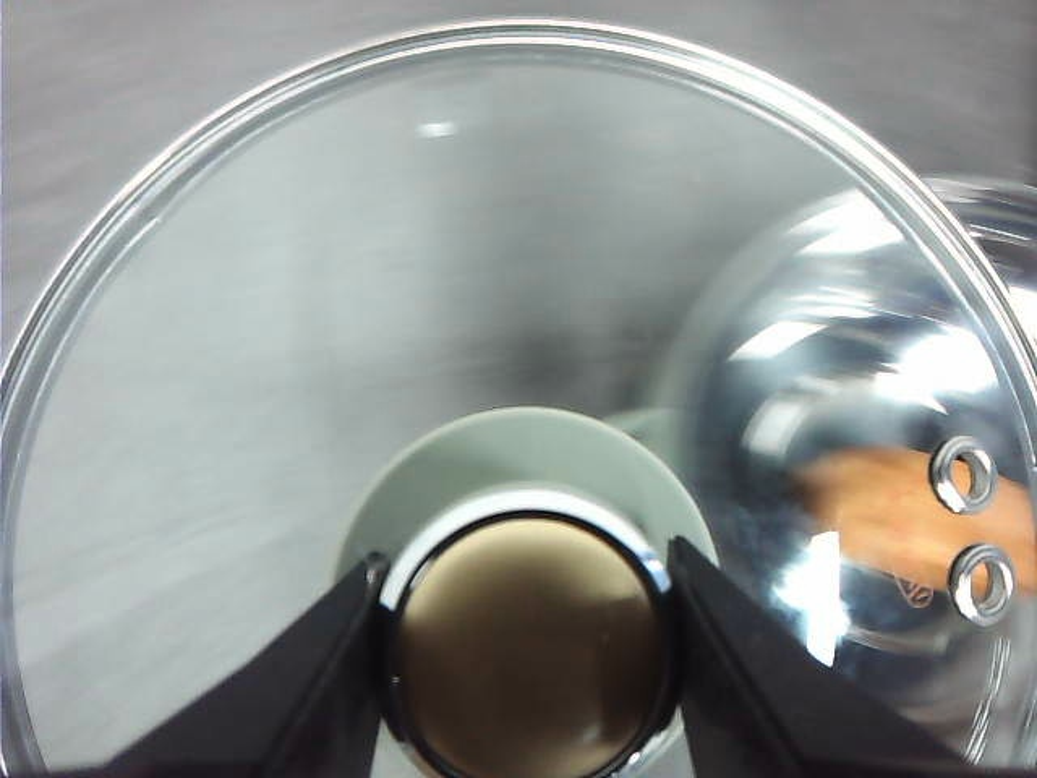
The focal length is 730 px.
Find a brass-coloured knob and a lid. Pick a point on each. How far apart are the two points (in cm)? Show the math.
Brass-coloured knob: at (530, 655), depth ≈ 9.3 cm
Lid: at (444, 226), depth ≈ 45.0 cm
Offset across the image ≈ 14.4 cm
Depth offset = 45.0 − 9.3 = 35.7 cm
Total distance = √(offset across the image² + depth offset²) = √(14.4² + 35.7²) = 38.5 cm
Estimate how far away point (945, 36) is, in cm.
46.9
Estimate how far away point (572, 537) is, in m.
0.096
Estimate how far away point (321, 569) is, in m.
0.406
